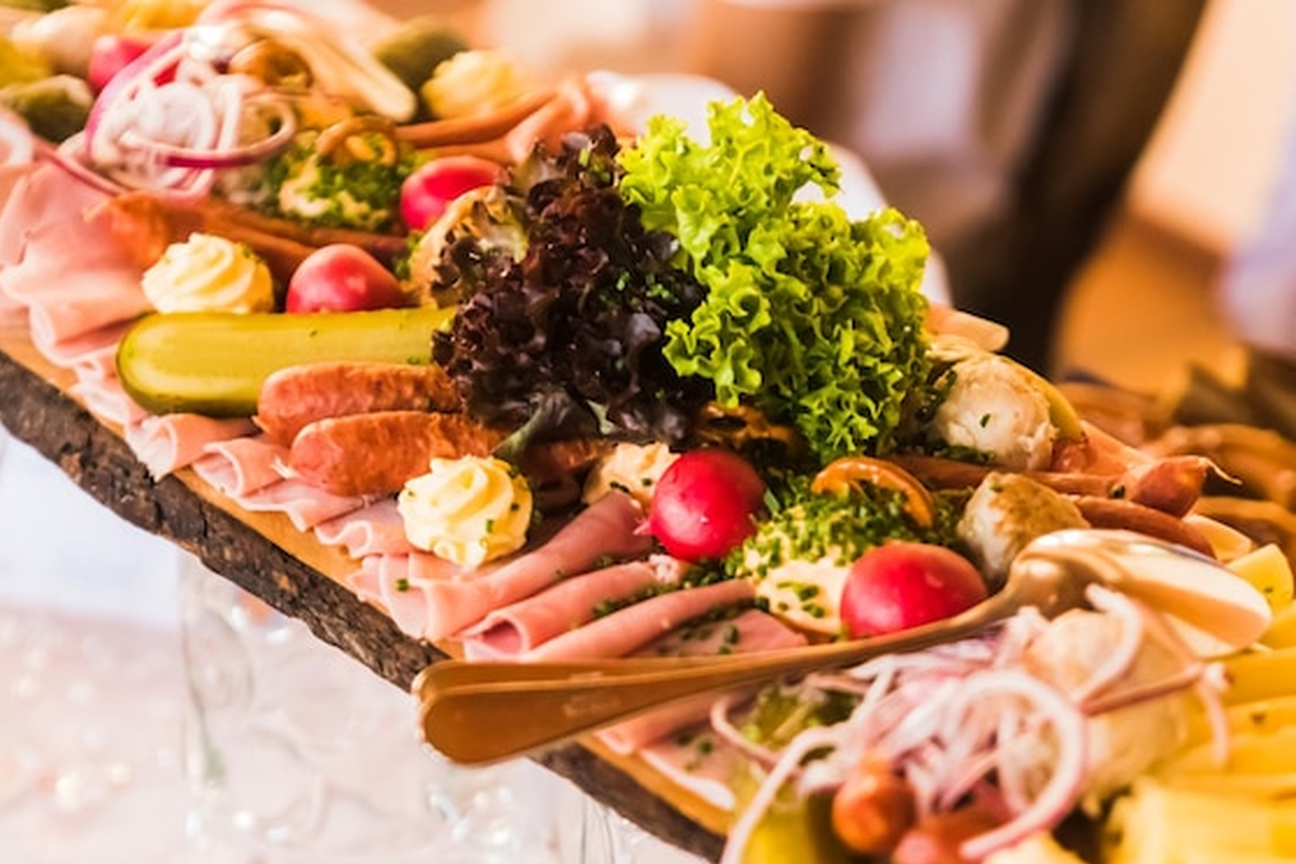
Length of the pickled cucumber at pixel (256,351) (longest side)? Give it in m.
Answer:
0.115
How long is the curly lettuce garnish please? Give it in m.
Answer:
0.122
Quick one: is the pickled cucumber at pixel (256,351) under 0.02 m wide?
Answer:
no
